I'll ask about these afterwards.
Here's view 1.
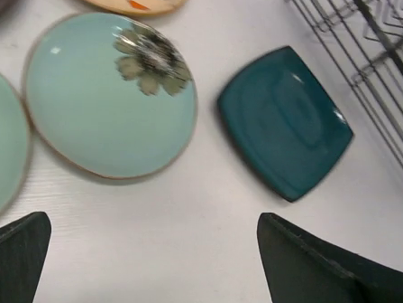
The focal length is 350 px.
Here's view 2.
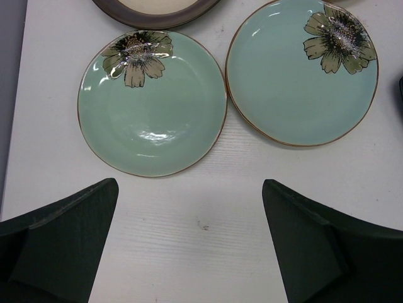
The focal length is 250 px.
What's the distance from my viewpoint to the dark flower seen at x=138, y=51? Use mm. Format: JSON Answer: {"answer_mm": 334}
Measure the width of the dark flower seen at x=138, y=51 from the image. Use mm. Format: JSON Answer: {"answer_mm": 63}
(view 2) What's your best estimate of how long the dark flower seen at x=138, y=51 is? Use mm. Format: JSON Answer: {"answer_mm": 99}
